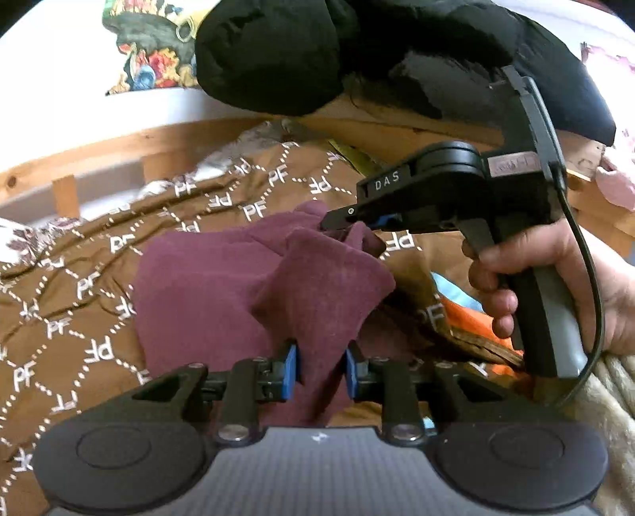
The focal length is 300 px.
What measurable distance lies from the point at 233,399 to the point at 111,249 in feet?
1.125

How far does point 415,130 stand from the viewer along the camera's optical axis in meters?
0.486

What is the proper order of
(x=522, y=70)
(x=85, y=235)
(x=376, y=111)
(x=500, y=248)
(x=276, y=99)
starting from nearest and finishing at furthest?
1. (x=500, y=248)
2. (x=522, y=70)
3. (x=85, y=235)
4. (x=276, y=99)
5. (x=376, y=111)

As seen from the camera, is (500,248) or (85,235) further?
(85,235)

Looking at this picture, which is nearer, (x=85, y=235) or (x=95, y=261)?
(x=95, y=261)

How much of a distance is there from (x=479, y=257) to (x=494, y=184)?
0.047 meters

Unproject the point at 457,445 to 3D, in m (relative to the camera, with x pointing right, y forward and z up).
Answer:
(0.029, 0.051, -0.036)

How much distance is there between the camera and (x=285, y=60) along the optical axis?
32.9cm

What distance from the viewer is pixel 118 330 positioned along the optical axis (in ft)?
0.835

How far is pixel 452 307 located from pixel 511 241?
0.441ft

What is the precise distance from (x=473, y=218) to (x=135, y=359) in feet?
1.010

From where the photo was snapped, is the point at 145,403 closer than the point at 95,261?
Yes

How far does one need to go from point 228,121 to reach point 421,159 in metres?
0.566

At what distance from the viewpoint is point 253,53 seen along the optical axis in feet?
1.021

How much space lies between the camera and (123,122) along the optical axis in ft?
1.453

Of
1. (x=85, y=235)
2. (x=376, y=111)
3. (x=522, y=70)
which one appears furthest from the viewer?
(x=376, y=111)

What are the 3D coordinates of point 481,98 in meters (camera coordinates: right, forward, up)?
(0.235, 0.327, 0.260)

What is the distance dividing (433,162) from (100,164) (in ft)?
1.819

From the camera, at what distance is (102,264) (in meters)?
0.290

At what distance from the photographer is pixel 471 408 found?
0.212 ft

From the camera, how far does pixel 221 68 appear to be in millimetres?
328

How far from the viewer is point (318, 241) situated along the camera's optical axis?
14.7 cm

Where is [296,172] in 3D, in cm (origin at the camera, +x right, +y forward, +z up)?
(-3.7, 43.5, 15.9)
